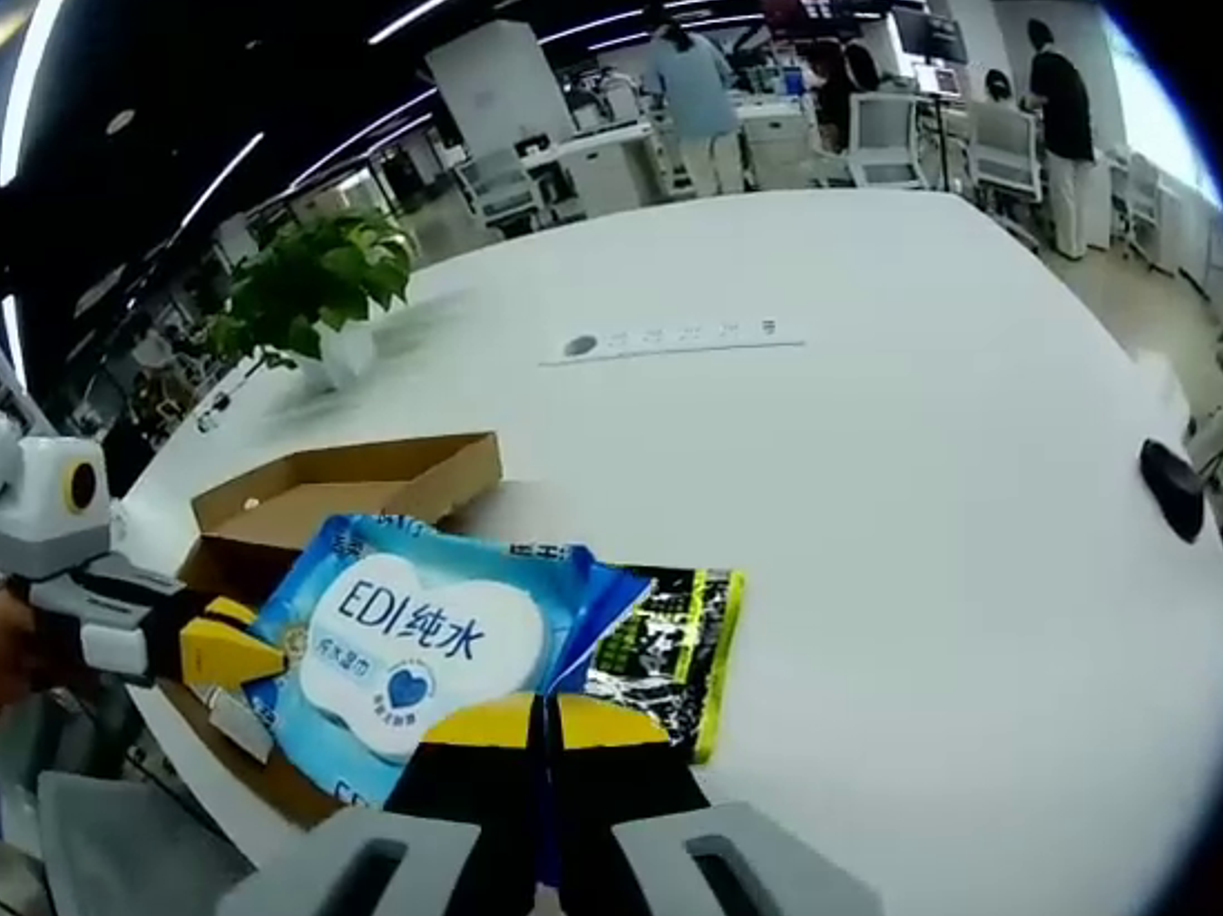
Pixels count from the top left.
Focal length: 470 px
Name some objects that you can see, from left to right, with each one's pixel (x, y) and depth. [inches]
brown cardboard box: [255, 524], 15.1 in
green potted plant: [312, 290], 24.1 in
gray office chair: [497, 188], 112.1 in
white cabinet: [611, 177], 100.2 in
white power strip: [756, 333], 16.7 in
white cabinet: [778, 145], 74.1 in

